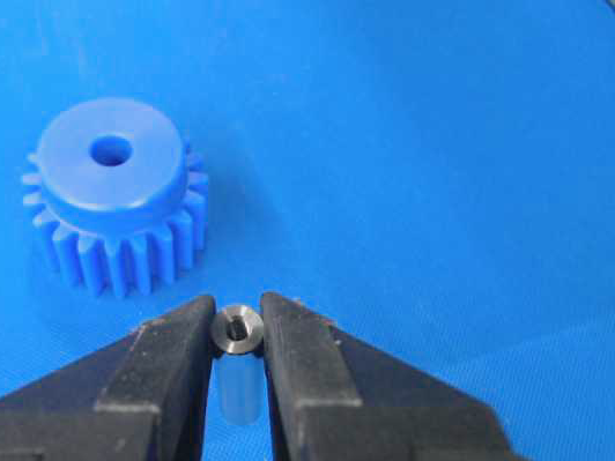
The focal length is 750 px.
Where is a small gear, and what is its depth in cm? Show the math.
Pixel: (118, 190)
Endpoints: (34, 230), (201, 162)
Size in pixels = sqrt((201 - 34)^2 + (230 - 162)^2) = 180 px
Physical size: about 6.2 cm
Distance = focal length * physical size / size in pixels = 750 * 6.2 / 180 = 25.8 cm
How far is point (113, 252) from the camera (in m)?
0.25
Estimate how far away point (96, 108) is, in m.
0.26
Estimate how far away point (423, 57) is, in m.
0.34
